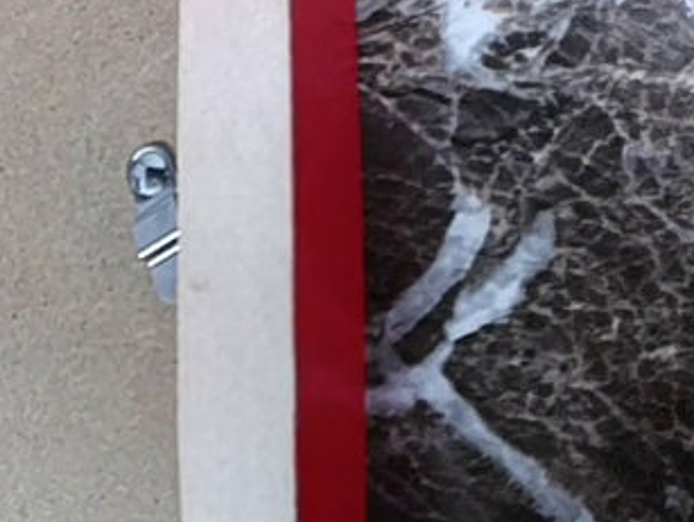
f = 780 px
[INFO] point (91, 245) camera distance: 4 in.
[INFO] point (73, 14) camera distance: 5 in.
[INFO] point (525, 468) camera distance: 4 in.
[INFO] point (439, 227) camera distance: 4 in.
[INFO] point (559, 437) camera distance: 4 in.
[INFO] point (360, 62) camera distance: 4 in.
